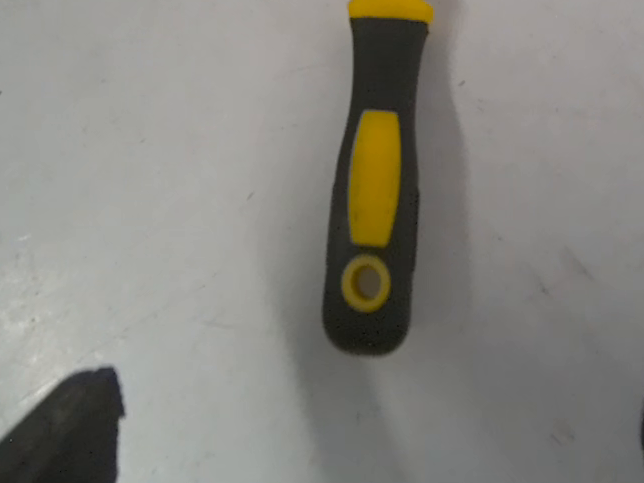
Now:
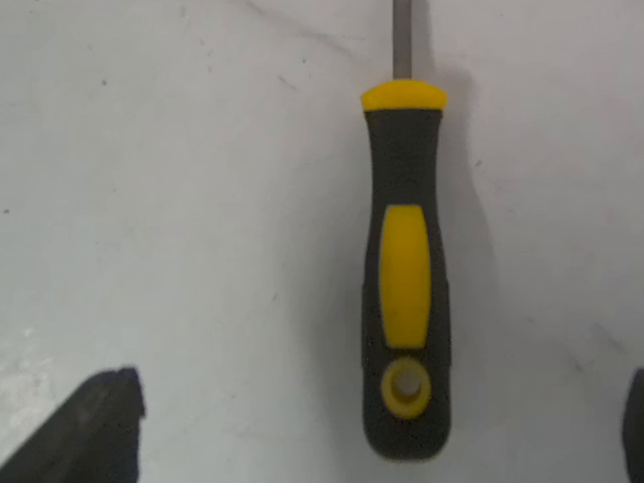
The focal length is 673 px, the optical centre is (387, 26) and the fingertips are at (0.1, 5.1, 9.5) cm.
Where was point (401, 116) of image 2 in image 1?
[386, 25]
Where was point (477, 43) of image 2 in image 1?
out of view
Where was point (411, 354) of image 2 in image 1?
[374, 252]
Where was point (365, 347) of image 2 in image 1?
[330, 243]
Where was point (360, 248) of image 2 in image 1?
[334, 149]
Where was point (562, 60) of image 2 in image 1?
out of view
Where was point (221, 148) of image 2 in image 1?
[208, 48]
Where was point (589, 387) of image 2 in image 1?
[554, 309]
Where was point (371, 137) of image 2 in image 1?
[354, 44]
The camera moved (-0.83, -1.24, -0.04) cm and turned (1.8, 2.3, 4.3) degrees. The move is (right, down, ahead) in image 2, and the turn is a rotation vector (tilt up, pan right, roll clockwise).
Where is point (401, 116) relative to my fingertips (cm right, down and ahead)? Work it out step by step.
In image 1: (386, 25)
Lens distortion: small, but non-square pixels can throw off triangulation
Depth ≈ 13.2 cm
Right of the camera = (x - centre x) · depth / focal length = (401 - 387) · 13.2 / 673 = 0.3 cm
Down from the camera = (y - centre y) · depth / focal length = (116 - 26) · 13.2 / 673 = 1.8 cm
From the fingertips = (right, down, depth) - fingertips = (0.3, 1.8, 13.2) - (0.1, 5.1, 9.5) = (0.2, -3.3, 3.7) cm
Between the fingers? no
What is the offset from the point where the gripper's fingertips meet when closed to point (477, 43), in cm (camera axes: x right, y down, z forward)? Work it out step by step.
In image 1: out of view, so can't triangulate
Depth ≈ 14.6 cm
Right of the camera = (x - centre x) · depth / focal length = (477 - 387) · 14.6 / 673 = 2.0 cm
Down from the camera = (y - centre y) · depth / focal length = (43 - 26) · 14.6 / 673 = 0.4 cm
From the fingertips = (right, down, depth) - fingertips = (2.0, 0.4, 14.6) - (0.1, 5.1, 9.5) = (1.9, -4.7, 5.1) cm
Between the fingers? no
